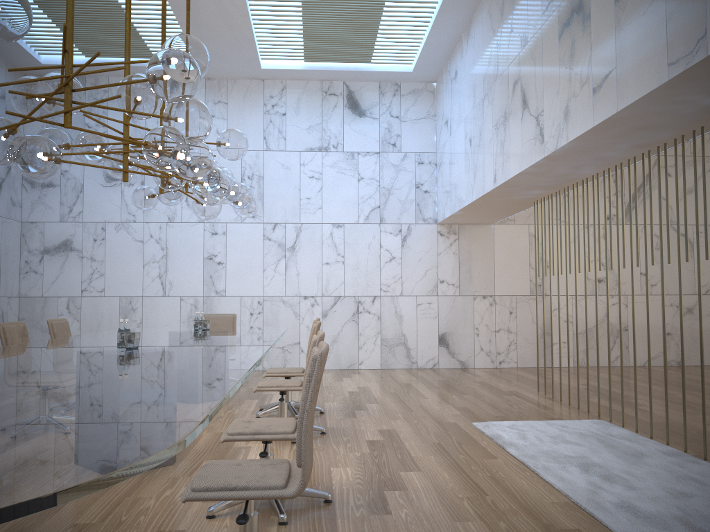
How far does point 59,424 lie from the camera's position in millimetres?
1739

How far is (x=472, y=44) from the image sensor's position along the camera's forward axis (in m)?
8.31

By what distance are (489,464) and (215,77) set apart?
329 inches

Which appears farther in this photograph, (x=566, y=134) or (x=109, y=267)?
(x=109, y=267)

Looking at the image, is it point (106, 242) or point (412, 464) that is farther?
point (106, 242)

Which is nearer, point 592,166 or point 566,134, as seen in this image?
point 566,134

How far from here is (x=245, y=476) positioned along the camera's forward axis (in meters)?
2.53

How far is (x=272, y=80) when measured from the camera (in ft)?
34.9

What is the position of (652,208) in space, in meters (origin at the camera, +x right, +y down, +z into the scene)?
(2.52, -0.49, 5.21)

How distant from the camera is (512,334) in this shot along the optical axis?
35.0ft

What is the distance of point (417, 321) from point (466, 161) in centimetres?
317

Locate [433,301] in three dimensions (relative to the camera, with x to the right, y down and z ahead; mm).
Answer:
(1346, 616, 10608)

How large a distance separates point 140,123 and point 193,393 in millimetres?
9142

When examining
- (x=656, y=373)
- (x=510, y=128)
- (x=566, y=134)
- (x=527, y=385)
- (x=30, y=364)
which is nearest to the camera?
(x=30, y=364)

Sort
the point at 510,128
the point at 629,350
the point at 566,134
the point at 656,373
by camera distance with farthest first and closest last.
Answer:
the point at 629,350 > the point at 656,373 > the point at 510,128 > the point at 566,134

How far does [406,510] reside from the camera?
3.46m

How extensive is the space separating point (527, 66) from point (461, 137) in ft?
9.10

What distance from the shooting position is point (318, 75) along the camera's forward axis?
10.4 metres

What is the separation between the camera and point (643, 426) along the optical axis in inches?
225

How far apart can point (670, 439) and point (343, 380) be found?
478 cm

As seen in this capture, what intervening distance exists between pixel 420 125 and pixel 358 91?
125cm

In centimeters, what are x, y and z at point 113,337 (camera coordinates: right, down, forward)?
(-234, 69, 595)

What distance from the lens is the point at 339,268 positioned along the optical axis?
415 inches
